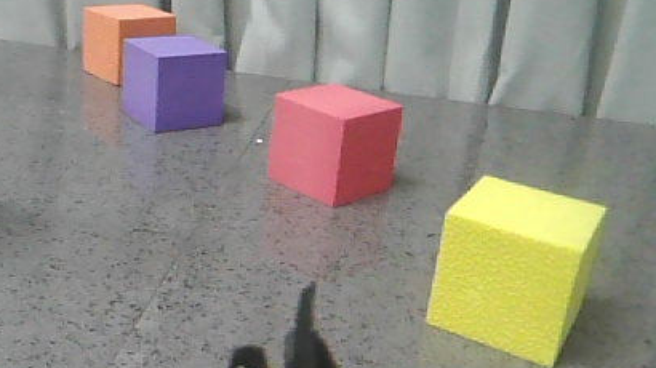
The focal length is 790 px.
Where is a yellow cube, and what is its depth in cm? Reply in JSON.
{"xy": [519, 247], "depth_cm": 34.3}
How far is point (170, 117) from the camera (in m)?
0.60
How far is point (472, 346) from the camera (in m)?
0.36
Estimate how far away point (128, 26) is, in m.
0.69
